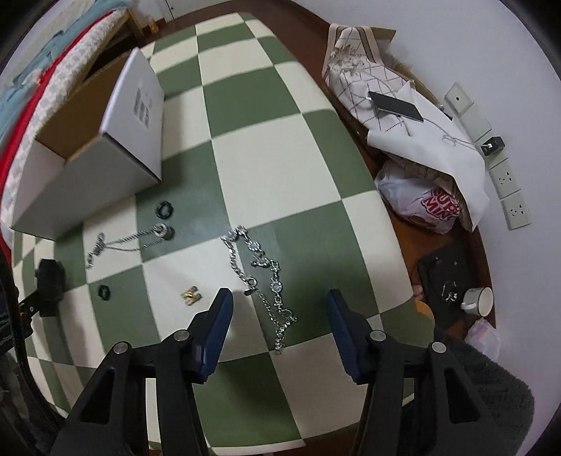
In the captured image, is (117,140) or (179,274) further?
(179,274)

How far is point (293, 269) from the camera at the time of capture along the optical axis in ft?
0.43

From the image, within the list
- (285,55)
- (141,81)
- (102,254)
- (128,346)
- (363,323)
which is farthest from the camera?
(285,55)

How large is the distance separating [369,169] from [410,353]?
2.153 feet

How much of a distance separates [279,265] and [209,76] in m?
0.20

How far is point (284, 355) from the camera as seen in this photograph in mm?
122

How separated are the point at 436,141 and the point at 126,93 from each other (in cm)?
55.2

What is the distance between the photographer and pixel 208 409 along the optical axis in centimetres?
11.5

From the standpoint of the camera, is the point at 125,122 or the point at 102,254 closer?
the point at 125,122

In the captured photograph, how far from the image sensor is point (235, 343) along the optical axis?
0.12m

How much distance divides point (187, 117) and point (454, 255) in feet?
2.47

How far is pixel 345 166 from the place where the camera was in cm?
14.3

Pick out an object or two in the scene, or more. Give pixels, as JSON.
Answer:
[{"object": "thinner necklace", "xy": [133, 241]}, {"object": "long silver chain", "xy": [259, 280]}]

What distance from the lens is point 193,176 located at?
147 millimetres

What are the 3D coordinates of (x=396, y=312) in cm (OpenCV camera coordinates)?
(7.8, 4.9, 12.3)

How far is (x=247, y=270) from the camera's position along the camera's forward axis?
0.437 feet

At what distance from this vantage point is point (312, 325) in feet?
0.41

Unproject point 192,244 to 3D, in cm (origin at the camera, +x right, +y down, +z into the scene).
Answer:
(-5.8, 0.4, 13.8)
